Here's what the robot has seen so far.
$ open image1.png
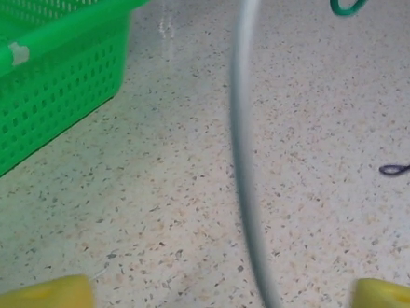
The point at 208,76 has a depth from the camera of 34.5 cm.
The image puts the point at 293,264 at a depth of 20.9 cm.
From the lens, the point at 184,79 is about 33.8 cm away.
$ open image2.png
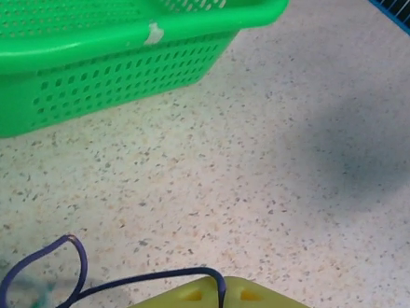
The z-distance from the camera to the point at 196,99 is 30.8 cm.
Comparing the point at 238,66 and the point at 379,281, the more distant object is the point at 238,66.
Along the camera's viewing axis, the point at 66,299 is 18.1 cm out.
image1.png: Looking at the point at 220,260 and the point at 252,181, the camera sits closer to the point at 220,260.
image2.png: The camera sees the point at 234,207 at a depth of 25.2 cm.
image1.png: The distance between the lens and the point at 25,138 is 23.5 cm.
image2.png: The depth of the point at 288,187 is 28.2 cm.
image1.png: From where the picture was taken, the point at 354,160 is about 27.3 cm away.
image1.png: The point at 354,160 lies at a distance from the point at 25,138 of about 23.3 cm.
